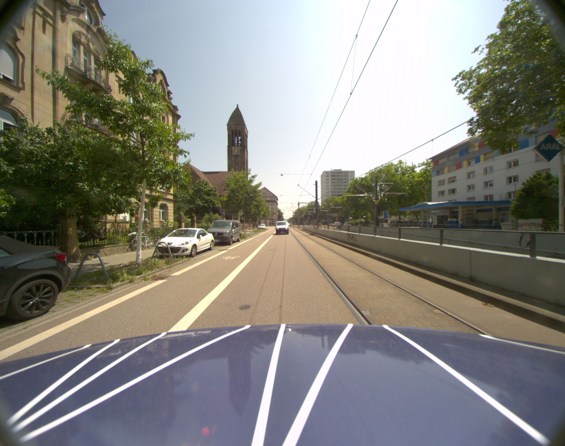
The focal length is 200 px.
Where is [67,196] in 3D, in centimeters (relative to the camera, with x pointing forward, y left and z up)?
(807, 881, 116)

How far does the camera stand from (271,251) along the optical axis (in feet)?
39.7

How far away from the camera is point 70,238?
795 cm

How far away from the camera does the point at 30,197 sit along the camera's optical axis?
7.07 m

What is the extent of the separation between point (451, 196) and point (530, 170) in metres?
15.8

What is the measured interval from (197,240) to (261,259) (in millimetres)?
3714

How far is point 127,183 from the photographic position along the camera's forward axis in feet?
19.3

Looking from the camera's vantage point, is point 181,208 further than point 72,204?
Yes

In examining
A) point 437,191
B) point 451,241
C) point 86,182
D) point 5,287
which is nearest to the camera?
point 5,287

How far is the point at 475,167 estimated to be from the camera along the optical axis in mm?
42200

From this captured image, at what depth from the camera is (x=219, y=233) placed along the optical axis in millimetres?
14544

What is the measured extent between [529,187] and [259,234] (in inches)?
1266

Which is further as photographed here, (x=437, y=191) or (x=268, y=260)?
(x=437, y=191)

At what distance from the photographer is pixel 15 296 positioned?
10.6 feet

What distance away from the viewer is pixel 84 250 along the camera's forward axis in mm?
9192

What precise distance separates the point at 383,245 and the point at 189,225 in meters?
17.6

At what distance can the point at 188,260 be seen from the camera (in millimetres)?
9431

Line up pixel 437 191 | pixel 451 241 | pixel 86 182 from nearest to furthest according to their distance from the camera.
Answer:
1. pixel 86 182
2. pixel 451 241
3. pixel 437 191

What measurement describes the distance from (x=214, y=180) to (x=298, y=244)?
61.1m

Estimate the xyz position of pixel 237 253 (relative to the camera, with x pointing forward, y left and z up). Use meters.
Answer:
(11.73, 2.75, -1.66)

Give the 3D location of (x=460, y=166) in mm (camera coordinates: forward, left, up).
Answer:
(46082, -40984, 13521)

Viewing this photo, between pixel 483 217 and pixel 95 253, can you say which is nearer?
pixel 95 253

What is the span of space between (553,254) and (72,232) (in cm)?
2074
